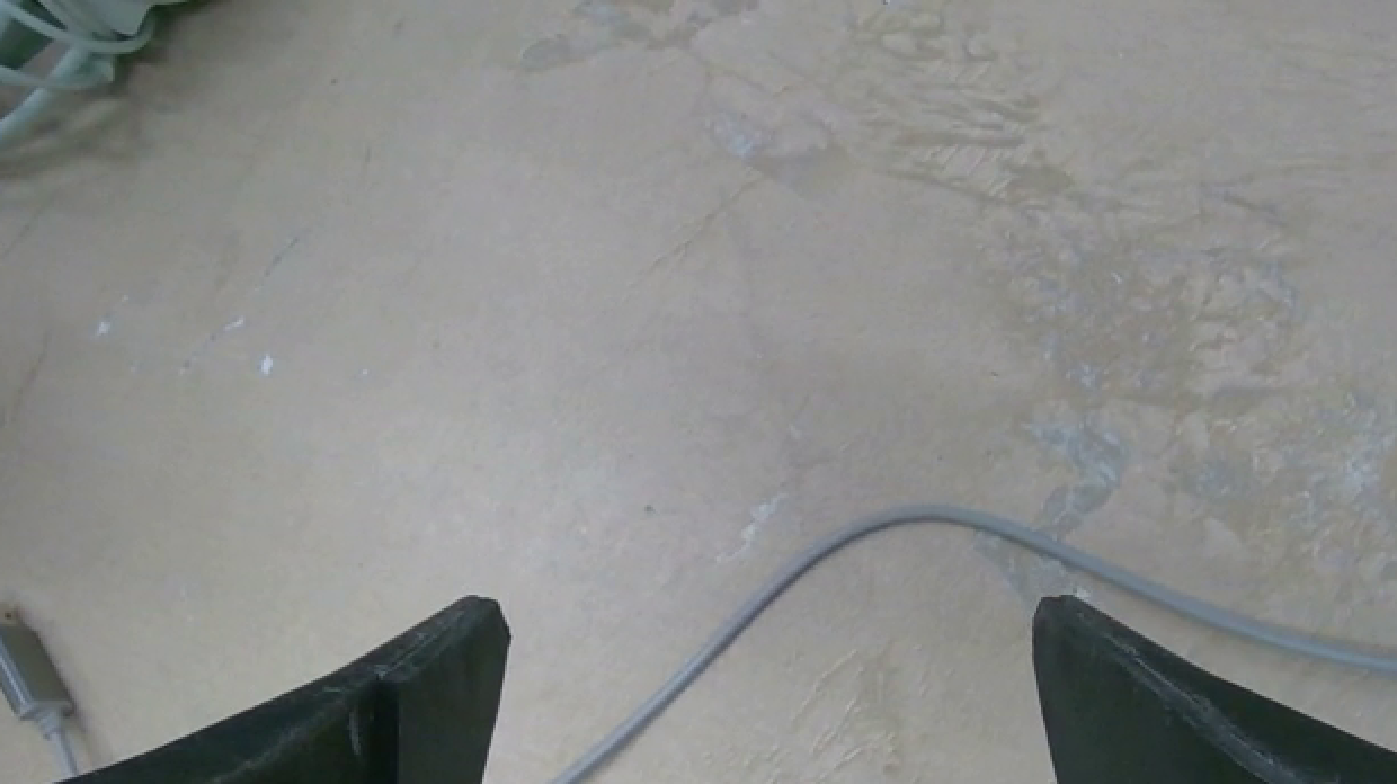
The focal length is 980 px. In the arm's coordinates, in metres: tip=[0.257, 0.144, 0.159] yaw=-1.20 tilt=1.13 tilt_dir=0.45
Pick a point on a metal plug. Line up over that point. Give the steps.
Metal plug: at (12, 647)
Where the gripper would land: (857, 679)
Offset right in the picture ≈ -0.286 m
Offset up in the picture ≈ 0.013 m
Picture right, in the arm's axes = (cos(yaw), sin(yaw)) = (cos(-1.20), sin(-1.20)) = (0.362, -0.932)
Picture up, in the arm's axes = (-sin(yaw), cos(yaw)) = (0.932, 0.362)
Move = offset right × picture right + offset up × picture up = -0.286 × (0.362, -0.932) + 0.013 × (0.932, 0.362) = (-0.091, 0.271) m
New position = tip + move = (0.257, 0.144) + (-0.091, 0.271) = (0.166, 0.415) m
Length of the move = √((-0.091)² + 0.271²) = 0.286 m
Lined up already (within 0.02 m)? 0.286 ≥ 0.02, so no
